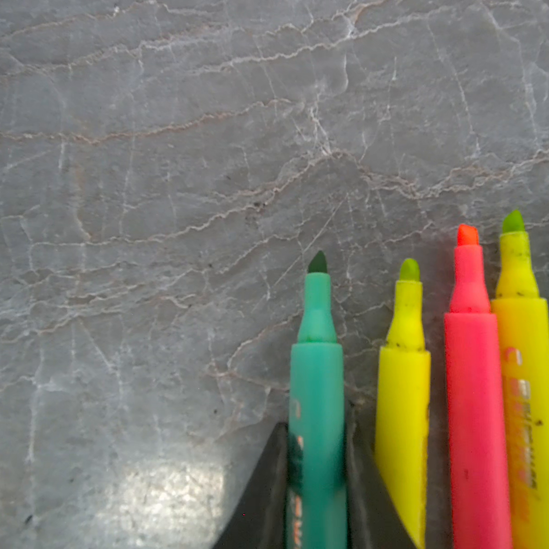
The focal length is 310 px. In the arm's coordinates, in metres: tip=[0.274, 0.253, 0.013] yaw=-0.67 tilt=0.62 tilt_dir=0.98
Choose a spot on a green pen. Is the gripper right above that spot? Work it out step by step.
Green pen: at (318, 485)
Spot straight below the gripper: (311, 441)
Error right in the picture ~ 0.002 m
Error up in the picture ~ -0.005 m
Picture right, in the arm's axes = (cos(yaw), sin(yaw)) = (cos(-0.67), sin(-0.67)) = (0.784, -0.621)
Picture up, in the arm's axes = (-sin(yaw), cos(yaw)) = (0.621, 0.784)
Move = error right * picture right + error up * picture up = 0.002 * (0.784, -0.621) + (-0.005) * (0.621, 0.784) = (-0.002, -0.005) m
Target = tip + move = (0.274, 0.253) + (-0.002, -0.005) = (0.272, 0.248) m
Distance to move = sqrt((-0.002)**2 + (-0.005)**2) = 0.005 m
Lined up (within 0.02 m)? 0.005 < 0.02, so yes
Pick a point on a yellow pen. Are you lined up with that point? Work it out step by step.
Yellow pen: at (537, 488)
Spot straight below the gripper: (311, 441)
Error right in the picture ~ 0.060 m
Error up in the picture ~ -0.008 m
Picture right, in the arm's axes = (cos(yaw), sin(yaw)) = (cos(-0.67), sin(-0.67)) = (0.784, -0.621)
Picture up, in the arm's axes = (-sin(yaw), cos(yaw)) = (0.621, 0.784)
Move = error right * picture right + error up * picture up = 0.060 * (0.784, -0.621) + (-0.008) * (0.621, 0.784) = (0.042, -0.044) m
Target = tip + move = (0.274, 0.253) + (0.042, -0.044) = (0.316, 0.209) m
Distance to move = sqrt(0.042**2 + (-0.044)**2) = 0.061 m
Lined up (within 0.02 m)? 0.061 >= 0.02, so no
